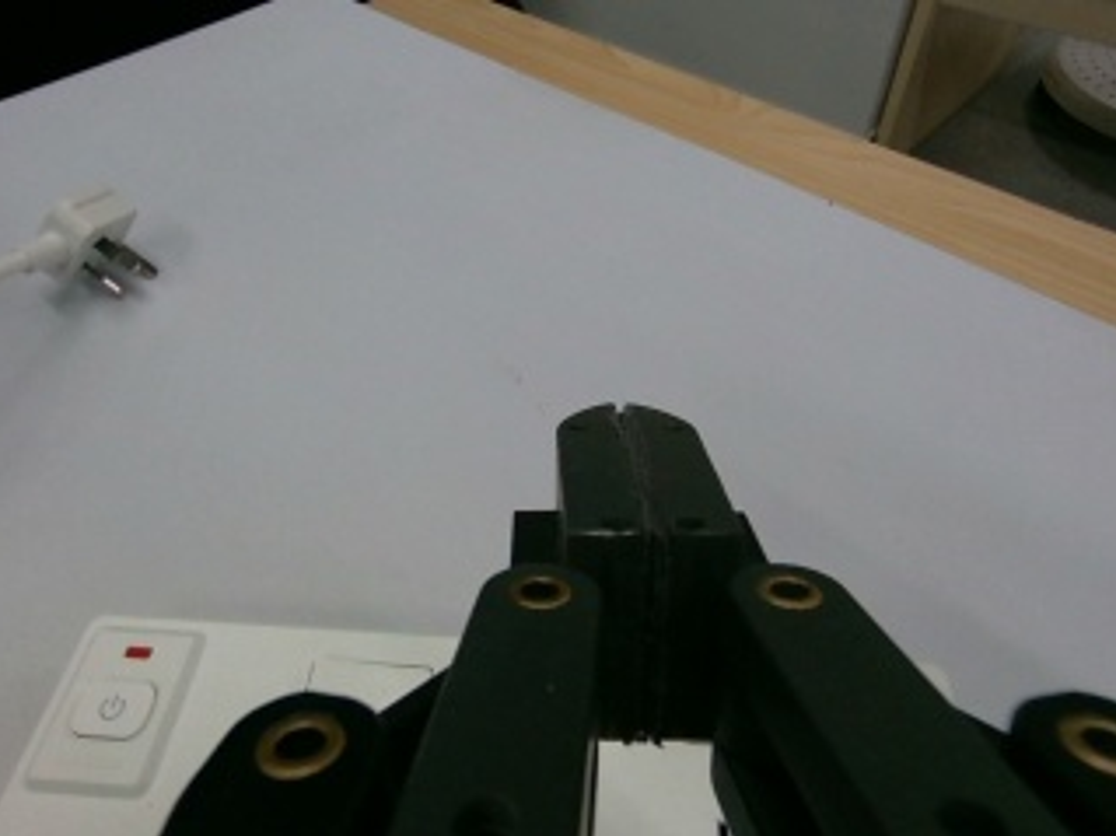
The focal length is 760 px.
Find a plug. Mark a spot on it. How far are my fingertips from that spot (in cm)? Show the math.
Where the fingertips would meet: pixel (615, 463), depth ≈ 11.2 cm
Plug: pixel (89, 218), depth ≈ 29.3 cm
Forward = object depth - fingertip depth = 29.3 - 11.2 = 18.1 cm
Right of the fingertips ≈ -18.9 cm
Down from the fingertips ≈ -8.4 cm
Total distance = sqrt(forward^2 + right^2 + down^2) = sqrt(18.1^2 + (-18.9)^2 + (-8.4)^2) = 27.5 cm
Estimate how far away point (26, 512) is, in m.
0.244
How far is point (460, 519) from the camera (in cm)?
23.8
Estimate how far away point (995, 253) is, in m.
0.349
